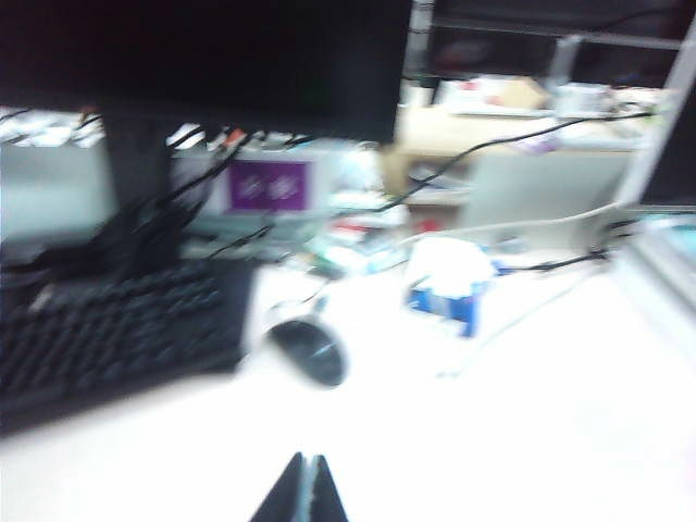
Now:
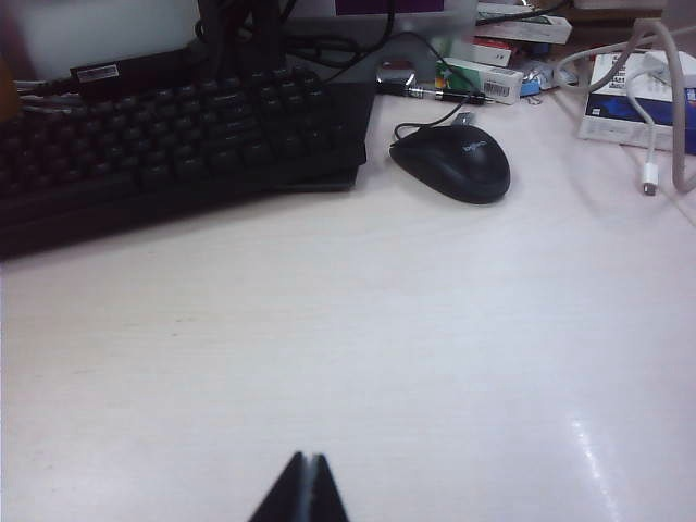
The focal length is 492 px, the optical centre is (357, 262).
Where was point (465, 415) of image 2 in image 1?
out of view
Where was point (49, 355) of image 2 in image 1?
out of view
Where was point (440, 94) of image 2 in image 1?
[309, 268]
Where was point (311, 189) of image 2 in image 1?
[207, 372]
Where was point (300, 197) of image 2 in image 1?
[198, 378]
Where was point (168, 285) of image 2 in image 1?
[98, 470]
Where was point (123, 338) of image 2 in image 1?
out of view
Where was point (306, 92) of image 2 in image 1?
[205, 292]
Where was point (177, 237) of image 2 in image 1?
[102, 422]
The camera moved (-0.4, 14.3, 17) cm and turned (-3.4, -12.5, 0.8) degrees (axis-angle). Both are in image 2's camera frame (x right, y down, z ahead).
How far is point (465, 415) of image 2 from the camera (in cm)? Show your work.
Same point in image 1: out of view, so can't triangulate
Depth ≈ 23.2 cm
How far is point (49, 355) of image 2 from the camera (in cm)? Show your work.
Same point in image 1: out of view, so can't triangulate
Depth ≈ 27.4 cm
